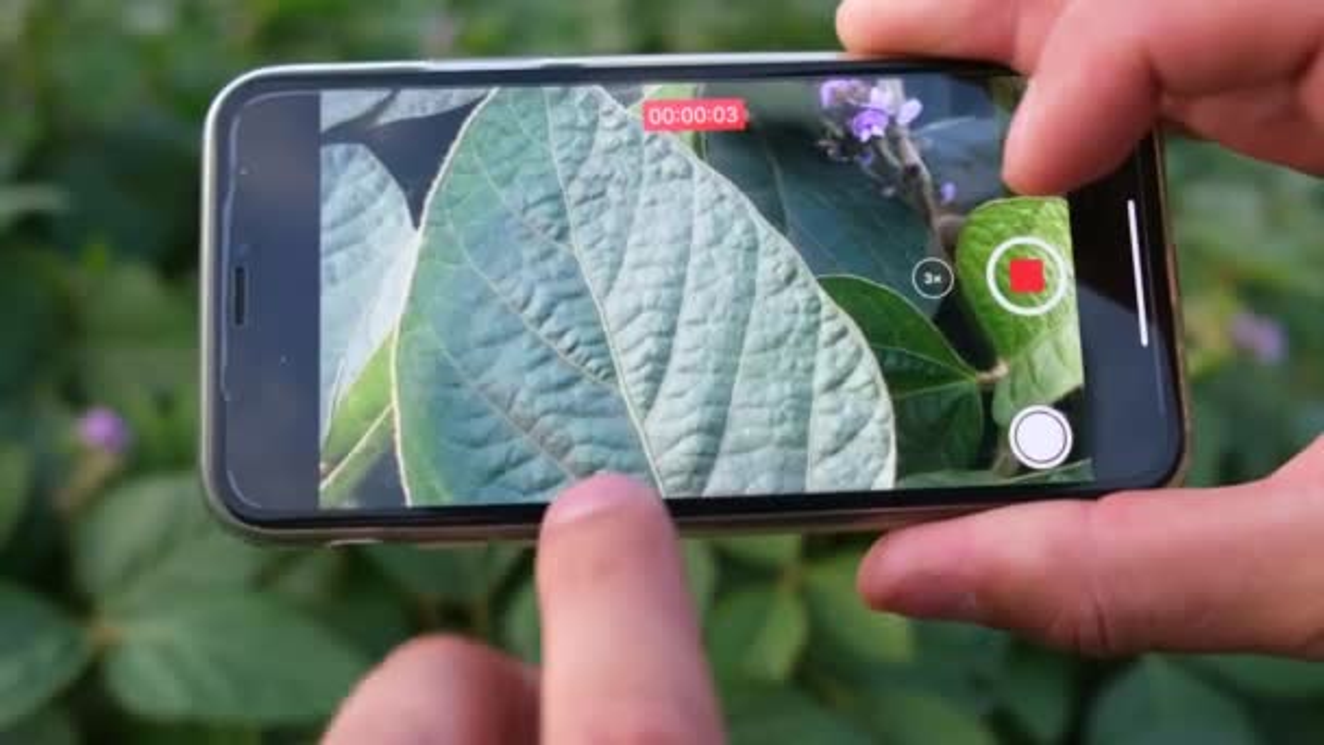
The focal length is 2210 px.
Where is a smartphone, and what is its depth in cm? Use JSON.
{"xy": [665, 299], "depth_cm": 32.9}
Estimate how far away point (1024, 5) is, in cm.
33.2
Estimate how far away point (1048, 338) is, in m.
0.330
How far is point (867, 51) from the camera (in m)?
0.339
